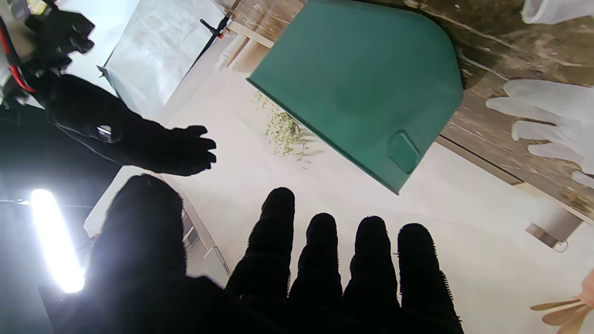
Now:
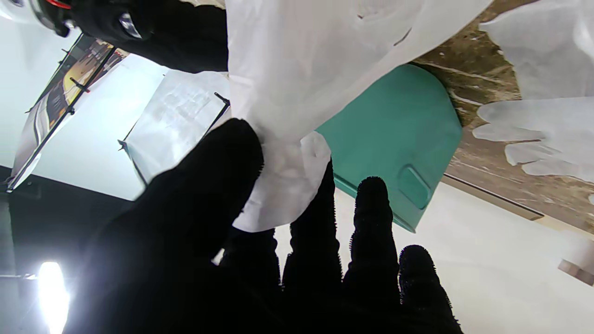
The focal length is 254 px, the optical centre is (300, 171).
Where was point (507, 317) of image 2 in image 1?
[469, 269]
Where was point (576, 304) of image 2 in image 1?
[533, 262]
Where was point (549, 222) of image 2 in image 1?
[527, 188]
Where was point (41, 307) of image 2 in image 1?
[38, 231]
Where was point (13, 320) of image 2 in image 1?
[13, 241]
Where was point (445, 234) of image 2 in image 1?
[427, 191]
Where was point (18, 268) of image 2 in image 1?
[10, 194]
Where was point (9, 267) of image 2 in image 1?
[1, 193]
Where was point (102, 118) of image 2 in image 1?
hidden
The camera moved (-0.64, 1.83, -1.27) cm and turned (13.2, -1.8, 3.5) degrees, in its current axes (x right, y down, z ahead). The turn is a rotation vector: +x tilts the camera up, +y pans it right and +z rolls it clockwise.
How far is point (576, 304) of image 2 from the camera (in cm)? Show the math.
Same point in image 1: (533, 262)
Lens distortion: too large to triangulate
Estimated depth ≈ 39.6 cm
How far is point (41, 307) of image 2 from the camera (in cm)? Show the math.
Same point in image 1: (38, 231)
Lens distortion: too large to triangulate
Estimated depth ≈ 200.3 cm
